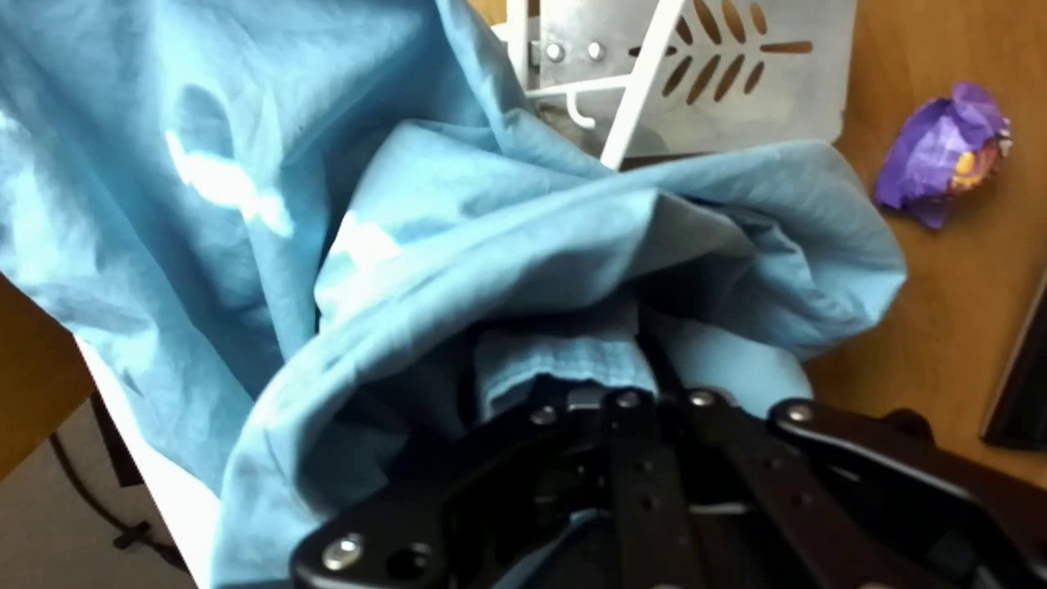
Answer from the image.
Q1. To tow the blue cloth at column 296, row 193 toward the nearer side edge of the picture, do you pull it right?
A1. No

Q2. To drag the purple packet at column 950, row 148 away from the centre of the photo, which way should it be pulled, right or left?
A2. Right

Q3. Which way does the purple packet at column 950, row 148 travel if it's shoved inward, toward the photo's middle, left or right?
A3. Left

